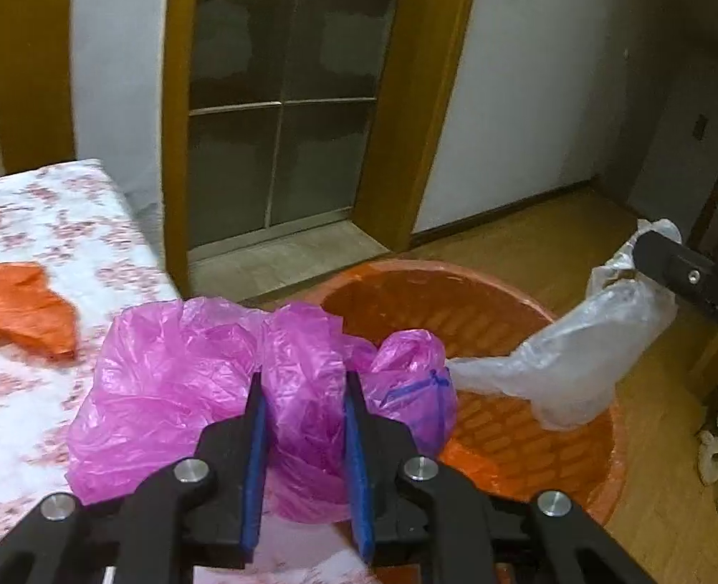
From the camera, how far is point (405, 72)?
58.7 in
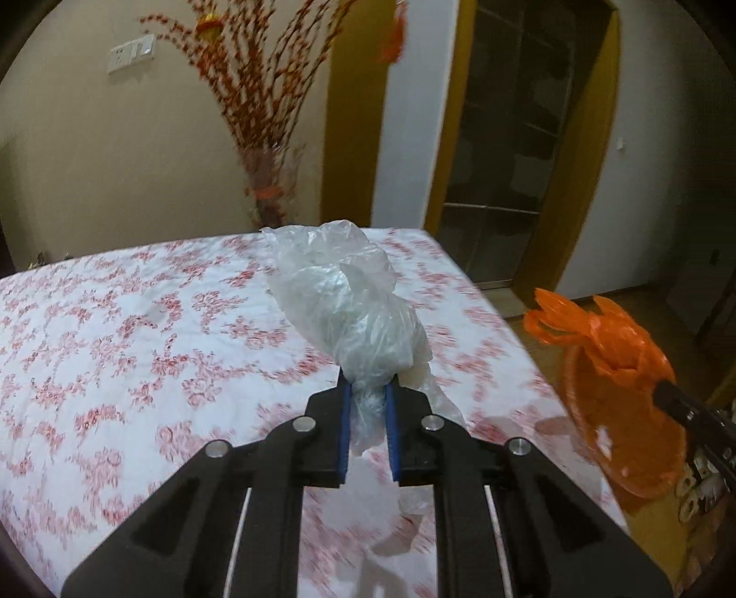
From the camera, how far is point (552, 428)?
8.3 in
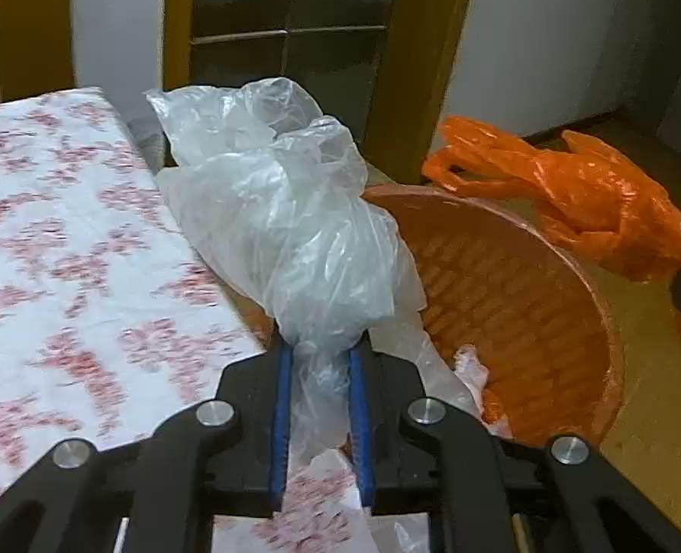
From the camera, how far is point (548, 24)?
70.9 in
